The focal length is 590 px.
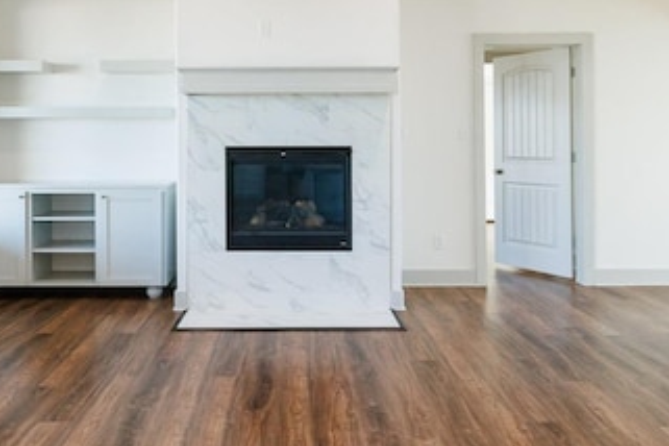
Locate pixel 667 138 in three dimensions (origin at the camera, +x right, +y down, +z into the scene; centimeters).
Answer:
(267, -71, 499)

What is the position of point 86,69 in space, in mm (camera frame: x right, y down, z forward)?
(-2035, -1253, 4580)

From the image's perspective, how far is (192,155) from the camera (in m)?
4.09

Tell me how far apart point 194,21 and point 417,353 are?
2577 mm

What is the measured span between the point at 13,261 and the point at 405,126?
322 cm

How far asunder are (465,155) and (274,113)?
1.71 meters

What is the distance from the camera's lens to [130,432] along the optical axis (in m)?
2.55

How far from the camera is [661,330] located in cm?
403

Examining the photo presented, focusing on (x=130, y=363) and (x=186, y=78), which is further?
(x=186, y=78)

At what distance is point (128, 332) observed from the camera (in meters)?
3.77

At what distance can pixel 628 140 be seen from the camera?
498 cm

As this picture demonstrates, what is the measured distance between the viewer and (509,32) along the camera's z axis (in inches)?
190

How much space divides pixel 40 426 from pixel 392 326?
2.16m

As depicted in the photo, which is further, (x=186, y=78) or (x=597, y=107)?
(x=597, y=107)

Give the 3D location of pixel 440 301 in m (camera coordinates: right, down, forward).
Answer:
(0.77, 0.55, 4.62)

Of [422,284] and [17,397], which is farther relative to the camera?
[422,284]

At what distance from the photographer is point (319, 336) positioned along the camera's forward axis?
151 inches

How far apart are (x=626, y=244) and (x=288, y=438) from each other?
3.68 m

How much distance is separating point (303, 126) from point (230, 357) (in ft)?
5.36

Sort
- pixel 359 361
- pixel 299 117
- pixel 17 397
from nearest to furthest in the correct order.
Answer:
pixel 17 397 → pixel 359 361 → pixel 299 117

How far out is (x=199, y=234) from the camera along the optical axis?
13.6ft

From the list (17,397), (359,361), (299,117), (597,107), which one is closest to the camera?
(17,397)

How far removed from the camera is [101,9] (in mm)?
4520
